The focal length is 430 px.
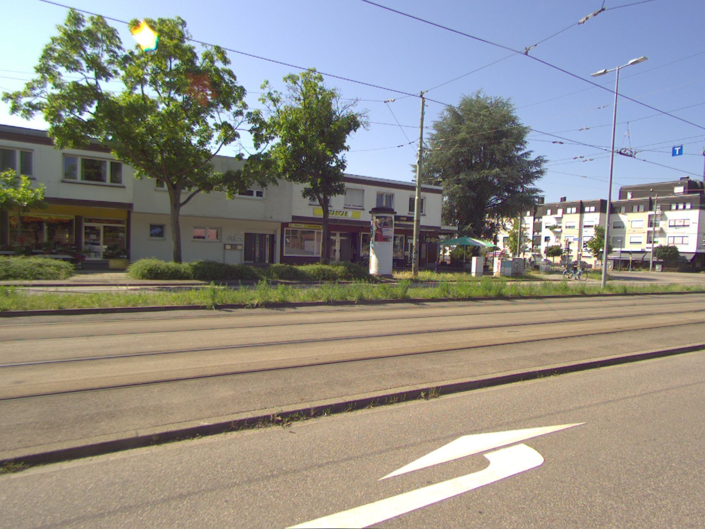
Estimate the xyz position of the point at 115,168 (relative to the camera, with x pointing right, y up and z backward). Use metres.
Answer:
(-13.86, 5.37, -24.89)

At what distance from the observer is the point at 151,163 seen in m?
18.8

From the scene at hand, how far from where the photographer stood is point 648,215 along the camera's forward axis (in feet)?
261

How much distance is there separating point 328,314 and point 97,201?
65.6ft

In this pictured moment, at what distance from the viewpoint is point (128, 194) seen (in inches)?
975

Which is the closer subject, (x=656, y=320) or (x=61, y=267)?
(x=656, y=320)

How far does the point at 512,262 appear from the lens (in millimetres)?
33841

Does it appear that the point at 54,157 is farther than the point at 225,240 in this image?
No

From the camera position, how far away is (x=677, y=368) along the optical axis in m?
6.81

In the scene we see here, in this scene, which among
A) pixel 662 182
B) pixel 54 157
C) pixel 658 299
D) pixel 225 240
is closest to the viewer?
pixel 658 299

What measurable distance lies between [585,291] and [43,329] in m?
19.1

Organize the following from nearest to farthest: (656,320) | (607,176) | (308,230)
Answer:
(656,320), (607,176), (308,230)

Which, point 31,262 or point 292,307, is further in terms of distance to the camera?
point 31,262

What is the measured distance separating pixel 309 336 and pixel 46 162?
22460mm

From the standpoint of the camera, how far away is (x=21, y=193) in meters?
19.6

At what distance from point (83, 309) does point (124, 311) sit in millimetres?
830

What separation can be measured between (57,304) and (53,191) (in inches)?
701

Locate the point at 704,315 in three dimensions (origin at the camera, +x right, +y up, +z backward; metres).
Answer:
(10.29, -1.43, -13.08)

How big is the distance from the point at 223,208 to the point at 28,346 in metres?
22.4

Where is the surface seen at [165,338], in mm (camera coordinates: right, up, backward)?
(-3040, -1158, -6923)

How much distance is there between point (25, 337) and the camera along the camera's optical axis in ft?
21.5

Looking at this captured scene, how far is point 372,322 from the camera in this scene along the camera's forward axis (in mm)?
9298

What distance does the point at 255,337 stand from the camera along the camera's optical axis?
7271 mm
